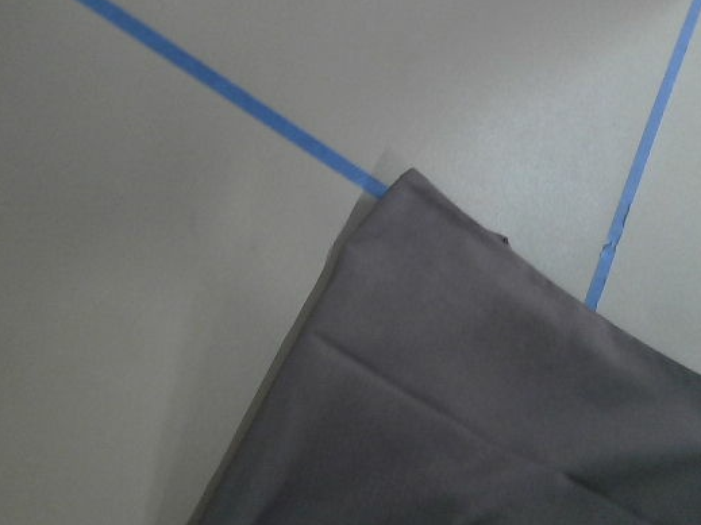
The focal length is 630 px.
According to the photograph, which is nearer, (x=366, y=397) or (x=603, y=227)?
(x=366, y=397)

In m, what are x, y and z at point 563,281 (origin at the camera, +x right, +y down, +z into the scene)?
(0.136, 0.012, 0.393)

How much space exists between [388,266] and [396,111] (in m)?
0.095

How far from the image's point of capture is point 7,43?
31.6 cm

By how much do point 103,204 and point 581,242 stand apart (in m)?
0.287

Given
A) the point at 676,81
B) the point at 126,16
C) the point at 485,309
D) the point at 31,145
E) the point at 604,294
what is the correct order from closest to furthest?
the point at 31,145
the point at 126,16
the point at 485,309
the point at 604,294
the point at 676,81

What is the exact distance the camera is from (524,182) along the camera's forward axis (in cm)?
39.7

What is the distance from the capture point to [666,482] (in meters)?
0.391

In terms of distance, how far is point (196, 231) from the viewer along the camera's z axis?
0.328 m

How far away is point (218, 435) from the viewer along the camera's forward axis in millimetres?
315

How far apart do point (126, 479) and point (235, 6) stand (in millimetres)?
257

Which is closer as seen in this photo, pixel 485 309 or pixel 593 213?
pixel 485 309

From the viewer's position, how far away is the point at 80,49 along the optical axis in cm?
32.7

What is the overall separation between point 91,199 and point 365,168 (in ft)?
0.477

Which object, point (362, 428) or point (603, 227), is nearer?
point (362, 428)

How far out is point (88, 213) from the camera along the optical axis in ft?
1.030

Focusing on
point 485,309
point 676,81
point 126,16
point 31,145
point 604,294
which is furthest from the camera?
point 676,81

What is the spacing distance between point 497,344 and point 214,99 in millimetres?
214

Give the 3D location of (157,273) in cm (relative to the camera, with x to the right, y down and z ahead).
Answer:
(-9.6, 0.5, 31.9)

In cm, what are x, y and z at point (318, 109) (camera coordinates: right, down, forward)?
(-1.9, -8.8, 36.1)

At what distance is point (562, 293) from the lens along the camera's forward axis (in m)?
0.391

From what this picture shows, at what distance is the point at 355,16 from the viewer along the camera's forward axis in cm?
38.1

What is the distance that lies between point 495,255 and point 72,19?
266 millimetres
